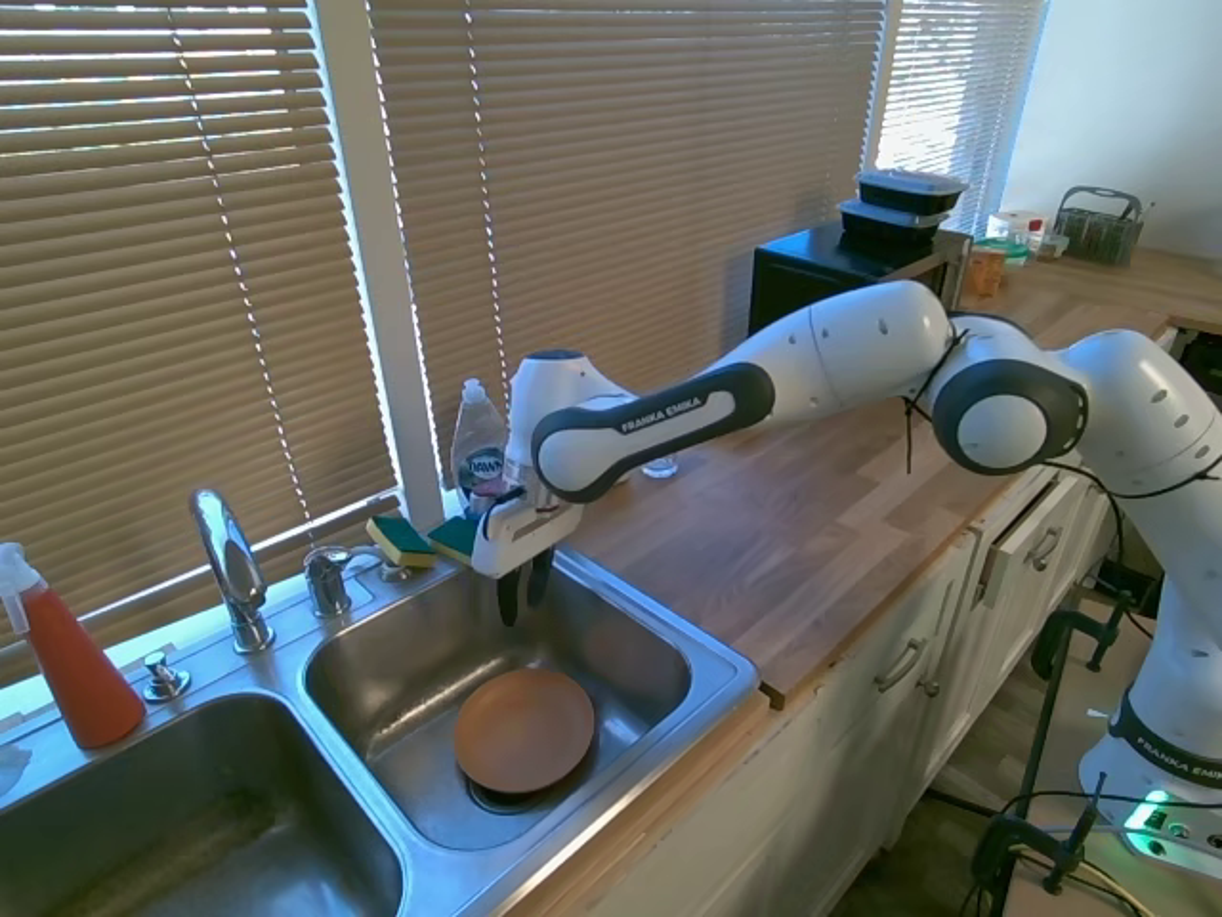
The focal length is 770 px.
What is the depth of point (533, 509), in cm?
91.7
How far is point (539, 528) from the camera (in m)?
0.945
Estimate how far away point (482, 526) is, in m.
0.878
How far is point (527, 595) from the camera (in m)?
1.024
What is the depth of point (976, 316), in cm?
75.3
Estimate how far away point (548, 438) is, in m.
0.783
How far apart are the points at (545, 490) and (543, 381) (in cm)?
13.0
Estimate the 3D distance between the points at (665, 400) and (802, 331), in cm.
14.7
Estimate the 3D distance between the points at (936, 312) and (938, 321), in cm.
0.9
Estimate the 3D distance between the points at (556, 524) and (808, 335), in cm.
41.2
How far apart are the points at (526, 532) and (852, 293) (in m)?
0.452
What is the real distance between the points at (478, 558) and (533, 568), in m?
0.137
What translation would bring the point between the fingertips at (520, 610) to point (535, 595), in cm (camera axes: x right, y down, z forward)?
1.9, -1.8, 1.2
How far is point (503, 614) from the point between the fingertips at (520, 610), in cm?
3.2
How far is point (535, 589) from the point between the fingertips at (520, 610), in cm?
3.4
